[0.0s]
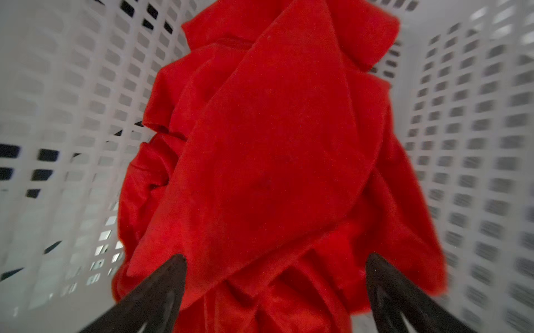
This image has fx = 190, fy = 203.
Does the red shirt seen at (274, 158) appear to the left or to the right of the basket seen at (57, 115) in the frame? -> right
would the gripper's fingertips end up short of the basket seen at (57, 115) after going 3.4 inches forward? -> Nope.
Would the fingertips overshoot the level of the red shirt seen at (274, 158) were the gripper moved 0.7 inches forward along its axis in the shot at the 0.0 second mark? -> Nope.
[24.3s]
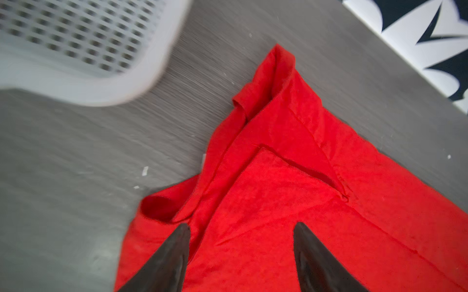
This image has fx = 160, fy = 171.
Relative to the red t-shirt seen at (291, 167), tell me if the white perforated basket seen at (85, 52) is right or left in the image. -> left
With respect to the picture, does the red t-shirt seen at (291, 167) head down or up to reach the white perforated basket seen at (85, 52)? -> up
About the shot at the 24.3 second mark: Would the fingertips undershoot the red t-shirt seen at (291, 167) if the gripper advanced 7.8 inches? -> Nope.
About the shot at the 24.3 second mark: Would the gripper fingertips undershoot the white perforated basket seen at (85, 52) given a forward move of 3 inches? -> Yep.
